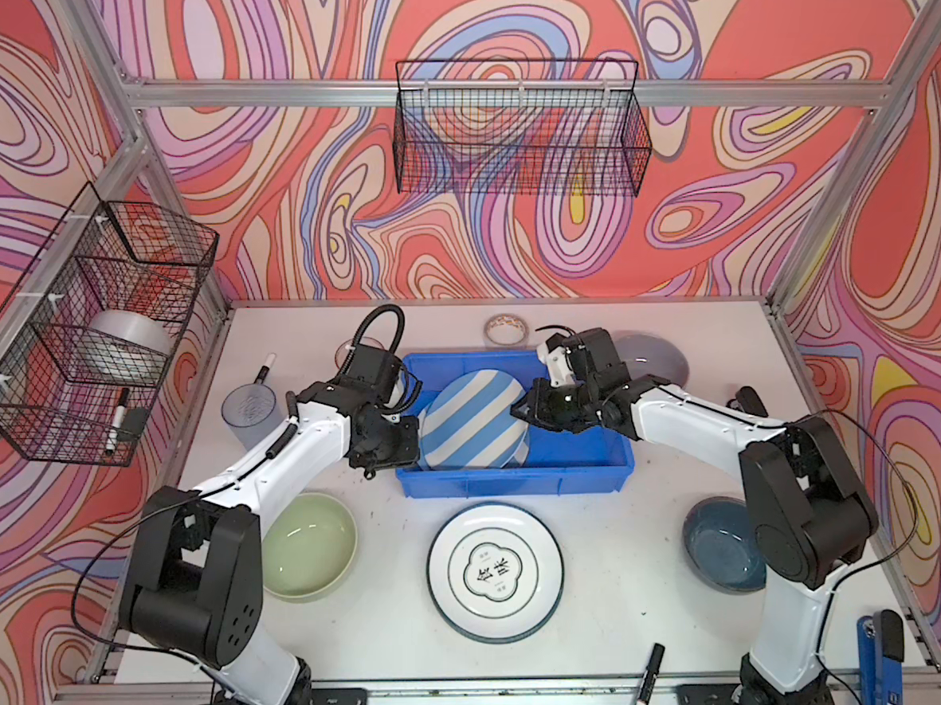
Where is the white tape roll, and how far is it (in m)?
(131, 345), 0.704 m
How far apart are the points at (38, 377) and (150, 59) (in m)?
0.516
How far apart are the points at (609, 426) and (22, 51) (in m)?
0.878
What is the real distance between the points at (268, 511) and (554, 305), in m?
0.881
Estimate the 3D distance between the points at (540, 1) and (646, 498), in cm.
78.4
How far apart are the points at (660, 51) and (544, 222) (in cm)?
35.5
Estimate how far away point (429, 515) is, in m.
0.933
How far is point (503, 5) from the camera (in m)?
0.869
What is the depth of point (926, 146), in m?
0.875
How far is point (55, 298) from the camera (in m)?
0.721
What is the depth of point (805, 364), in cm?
120.2
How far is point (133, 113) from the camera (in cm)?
92.0
